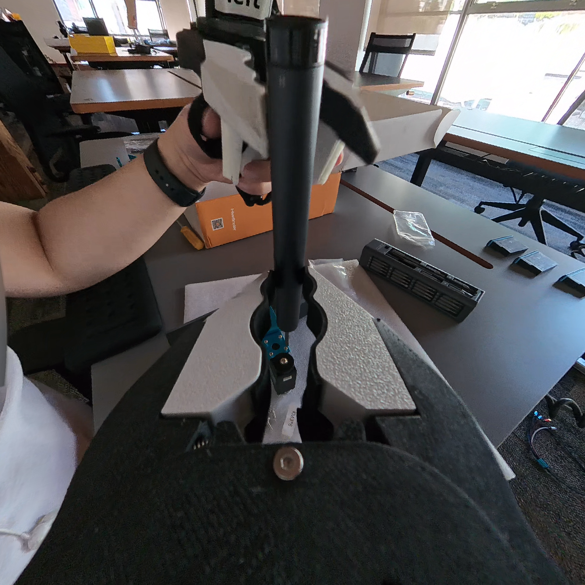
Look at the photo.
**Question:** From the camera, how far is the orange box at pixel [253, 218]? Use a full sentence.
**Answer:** The camera is separated from the orange box at pixel [253, 218] by 17.2 inches.

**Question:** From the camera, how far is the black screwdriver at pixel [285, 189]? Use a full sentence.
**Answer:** The camera is separated from the black screwdriver at pixel [285, 189] by 3.7 inches.

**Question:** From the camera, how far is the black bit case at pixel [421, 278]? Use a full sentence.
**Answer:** The camera is separated from the black bit case at pixel [421, 278] by 13.6 inches.

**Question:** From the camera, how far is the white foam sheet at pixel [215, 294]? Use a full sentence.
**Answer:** The camera is separated from the white foam sheet at pixel [215, 294] by 14.0 inches.

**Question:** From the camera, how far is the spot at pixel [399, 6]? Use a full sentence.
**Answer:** The camera is separated from the spot at pixel [399, 6] by 118.6 inches.

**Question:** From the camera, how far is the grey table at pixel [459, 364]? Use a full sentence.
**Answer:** The camera is separated from the grey table at pixel [459, 364] by 11.5 inches.

